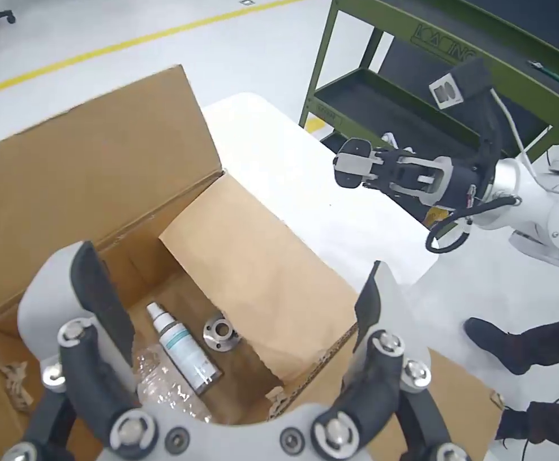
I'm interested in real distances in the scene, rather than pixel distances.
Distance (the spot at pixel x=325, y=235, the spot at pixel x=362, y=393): 46.2 centimeters.
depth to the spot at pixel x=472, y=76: 27.3 centimeters.
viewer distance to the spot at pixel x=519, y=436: 88.4 centimeters.
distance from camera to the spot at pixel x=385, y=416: 6.5 centimeters.
